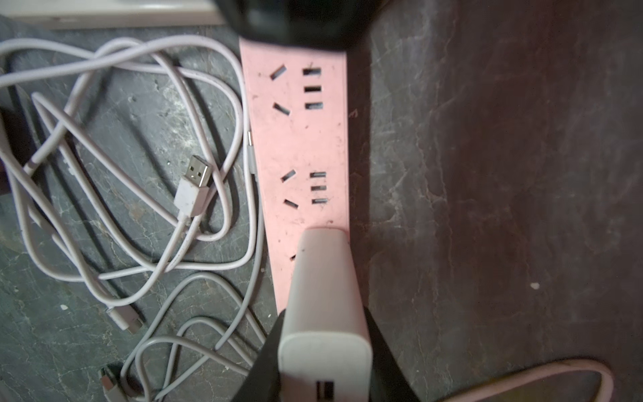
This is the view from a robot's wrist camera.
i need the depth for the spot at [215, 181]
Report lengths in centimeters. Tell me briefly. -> The spot at [215, 181] lies at roughly 12.8 cm from the camera.
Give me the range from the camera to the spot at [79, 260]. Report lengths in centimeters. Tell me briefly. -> From where the picture was taken, the spot at [79, 260] is about 13.9 cm away.
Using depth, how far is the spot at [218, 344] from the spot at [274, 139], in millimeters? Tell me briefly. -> Taking depth into account, the spot at [218, 344] and the spot at [274, 139] are 156 mm apart.
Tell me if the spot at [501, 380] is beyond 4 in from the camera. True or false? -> True
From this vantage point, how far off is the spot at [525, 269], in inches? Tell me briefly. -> Relative to the camera, the spot at [525, 269] sits at a depth of 6.4 in.
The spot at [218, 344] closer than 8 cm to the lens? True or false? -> False
